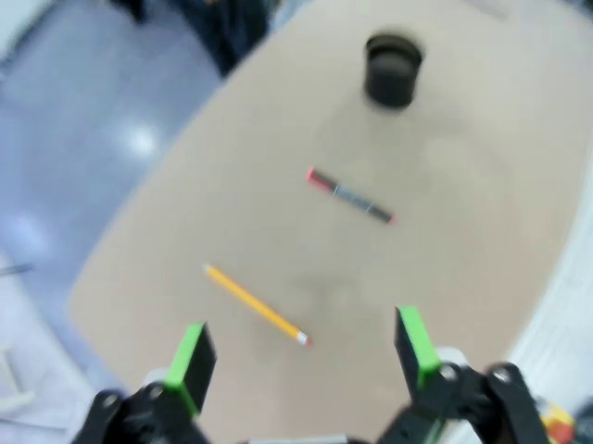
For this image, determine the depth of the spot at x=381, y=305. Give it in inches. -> About 16.7 in
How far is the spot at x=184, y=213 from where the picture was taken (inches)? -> About 19.3 in
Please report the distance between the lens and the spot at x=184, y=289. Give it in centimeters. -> About 46.7 cm
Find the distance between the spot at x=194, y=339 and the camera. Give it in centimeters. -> About 13.1 cm
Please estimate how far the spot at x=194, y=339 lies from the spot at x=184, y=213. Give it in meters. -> About 0.389 m
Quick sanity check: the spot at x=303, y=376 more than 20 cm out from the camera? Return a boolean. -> True
